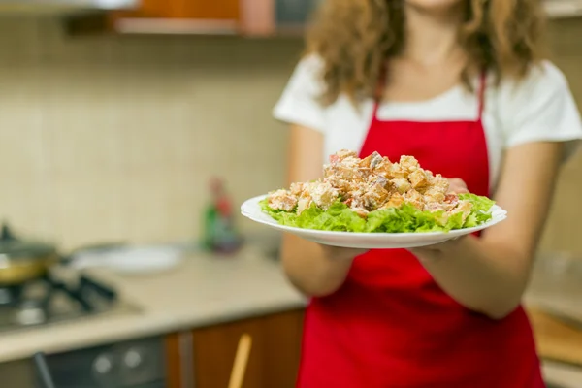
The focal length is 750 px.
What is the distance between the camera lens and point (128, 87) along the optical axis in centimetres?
224

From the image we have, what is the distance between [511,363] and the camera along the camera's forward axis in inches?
49.5

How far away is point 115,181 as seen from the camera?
7.38 ft

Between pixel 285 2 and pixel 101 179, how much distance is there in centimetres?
75

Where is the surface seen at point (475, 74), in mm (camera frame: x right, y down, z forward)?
(312, -202, 1272)

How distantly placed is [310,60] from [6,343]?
0.88 m

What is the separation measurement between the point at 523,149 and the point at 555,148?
0.05 meters

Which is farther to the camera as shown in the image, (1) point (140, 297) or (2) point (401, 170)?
(1) point (140, 297)

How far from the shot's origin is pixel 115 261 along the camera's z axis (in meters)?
2.17

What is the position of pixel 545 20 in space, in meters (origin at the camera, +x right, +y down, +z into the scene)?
(0.45, -0.31, 1.34)

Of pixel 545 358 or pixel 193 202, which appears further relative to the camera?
pixel 193 202

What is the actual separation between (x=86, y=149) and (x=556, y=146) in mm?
1427

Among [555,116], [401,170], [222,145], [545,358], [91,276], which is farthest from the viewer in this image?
[222,145]

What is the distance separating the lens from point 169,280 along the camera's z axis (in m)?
2.06

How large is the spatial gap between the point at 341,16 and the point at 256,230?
1.23 meters

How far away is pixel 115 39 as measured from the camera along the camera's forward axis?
7.23 ft

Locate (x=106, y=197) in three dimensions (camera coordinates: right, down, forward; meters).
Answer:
(-0.55, 0.01, 2.24)

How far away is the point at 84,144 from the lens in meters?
2.19

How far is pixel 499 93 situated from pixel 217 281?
1.05 metres

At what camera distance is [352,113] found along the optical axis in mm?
1303

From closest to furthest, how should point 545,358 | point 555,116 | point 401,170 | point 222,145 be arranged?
point 401,170
point 555,116
point 545,358
point 222,145

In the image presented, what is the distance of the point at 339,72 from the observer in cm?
136

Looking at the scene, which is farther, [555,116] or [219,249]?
[219,249]
